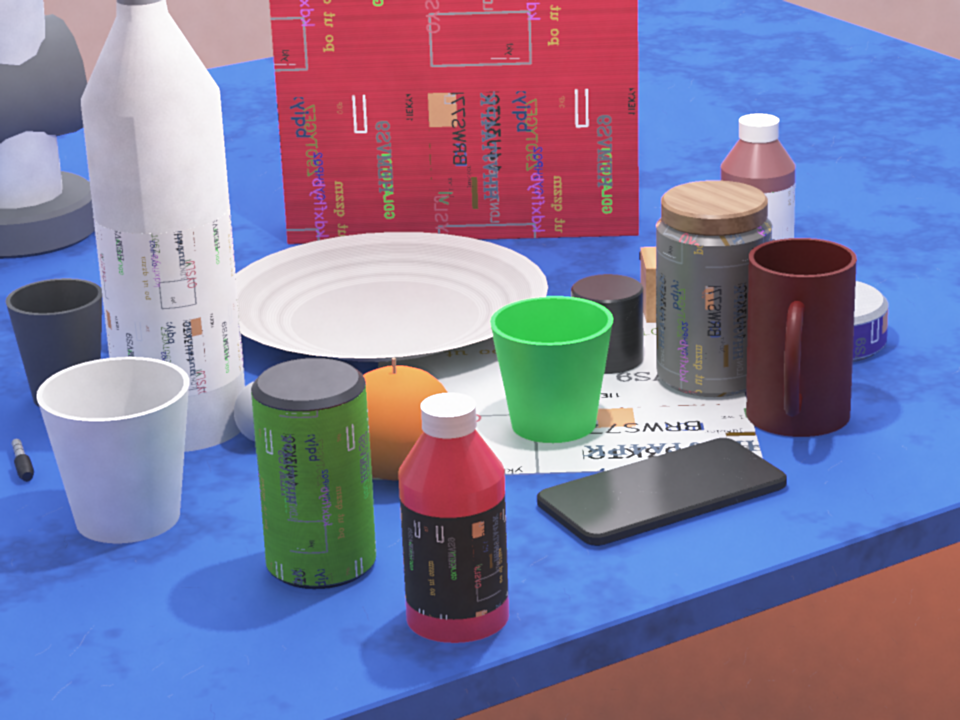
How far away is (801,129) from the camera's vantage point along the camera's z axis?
6.597 feet

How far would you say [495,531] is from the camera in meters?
1.193

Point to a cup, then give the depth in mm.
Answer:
(120, 453), 1291 mm

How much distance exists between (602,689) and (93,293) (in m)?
1.096

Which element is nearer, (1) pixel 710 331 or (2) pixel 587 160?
(1) pixel 710 331

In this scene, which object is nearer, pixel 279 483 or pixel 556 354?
pixel 279 483

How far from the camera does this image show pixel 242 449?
1439 mm

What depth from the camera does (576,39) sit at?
5.601ft

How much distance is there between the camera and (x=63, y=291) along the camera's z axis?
5.001 ft

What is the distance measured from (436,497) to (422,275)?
0.537 meters

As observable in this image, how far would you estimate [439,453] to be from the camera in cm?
117.5

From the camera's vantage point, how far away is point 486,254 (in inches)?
66.46

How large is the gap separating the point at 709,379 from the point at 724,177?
244mm

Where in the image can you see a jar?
(706, 284)

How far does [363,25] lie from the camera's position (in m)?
1.706

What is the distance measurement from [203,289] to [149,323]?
0.041 meters

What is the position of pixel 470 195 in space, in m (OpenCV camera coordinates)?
(-0.008, -0.134, 1.762)

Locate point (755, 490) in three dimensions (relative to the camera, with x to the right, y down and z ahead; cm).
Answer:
(17.1, 8.1, 134.6)

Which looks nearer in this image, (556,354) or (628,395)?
(556,354)
